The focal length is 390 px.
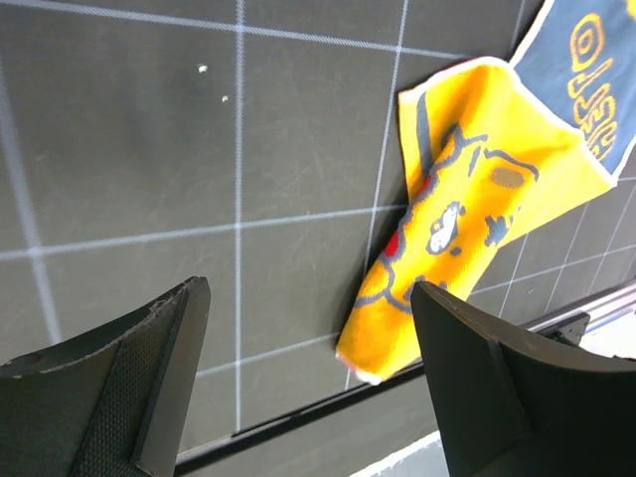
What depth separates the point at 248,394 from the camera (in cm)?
30.2

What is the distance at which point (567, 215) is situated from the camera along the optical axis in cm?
44.0

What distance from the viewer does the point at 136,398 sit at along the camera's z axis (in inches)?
3.57

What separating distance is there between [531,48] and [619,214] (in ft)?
1.09

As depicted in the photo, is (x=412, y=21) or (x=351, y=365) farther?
(x=351, y=365)

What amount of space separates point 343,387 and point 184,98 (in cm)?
28.0

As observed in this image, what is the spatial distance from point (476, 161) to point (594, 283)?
41.5 cm

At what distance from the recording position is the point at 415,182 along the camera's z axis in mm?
294

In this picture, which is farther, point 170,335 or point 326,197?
point 326,197

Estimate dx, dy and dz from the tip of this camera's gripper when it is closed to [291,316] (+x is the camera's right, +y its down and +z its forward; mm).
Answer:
(-17, 38, 143)

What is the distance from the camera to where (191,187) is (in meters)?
0.22

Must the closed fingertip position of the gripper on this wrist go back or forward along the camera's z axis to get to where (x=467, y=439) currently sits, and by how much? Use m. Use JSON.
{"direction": "back", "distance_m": 0.050}

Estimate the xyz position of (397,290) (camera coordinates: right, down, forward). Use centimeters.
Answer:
(5.9, 3.8, 29.7)

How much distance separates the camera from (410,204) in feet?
0.94

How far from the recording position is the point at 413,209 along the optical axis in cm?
28.1

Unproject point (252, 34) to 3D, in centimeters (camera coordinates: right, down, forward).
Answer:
(-3.4, -10.6, 20.0)

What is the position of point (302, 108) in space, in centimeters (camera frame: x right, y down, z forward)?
(-1.0, -7.8, 23.0)

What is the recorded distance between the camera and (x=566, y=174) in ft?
1.22

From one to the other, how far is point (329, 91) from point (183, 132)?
0.294 feet

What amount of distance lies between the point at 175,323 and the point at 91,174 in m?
0.12

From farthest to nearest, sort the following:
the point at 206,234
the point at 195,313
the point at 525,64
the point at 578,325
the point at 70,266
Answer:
1. the point at 578,325
2. the point at 525,64
3. the point at 206,234
4. the point at 70,266
5. the point at 195,313

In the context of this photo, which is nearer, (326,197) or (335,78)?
(335,78)

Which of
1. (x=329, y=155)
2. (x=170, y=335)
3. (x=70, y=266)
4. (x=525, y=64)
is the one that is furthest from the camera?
(x=525, y=64)

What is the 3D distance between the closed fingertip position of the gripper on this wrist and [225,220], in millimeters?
104

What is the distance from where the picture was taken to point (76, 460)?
2.74 inches

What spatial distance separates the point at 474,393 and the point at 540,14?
0.31 meters

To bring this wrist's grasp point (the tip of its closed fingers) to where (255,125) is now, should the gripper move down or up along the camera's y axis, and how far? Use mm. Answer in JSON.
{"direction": "up", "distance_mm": 83}
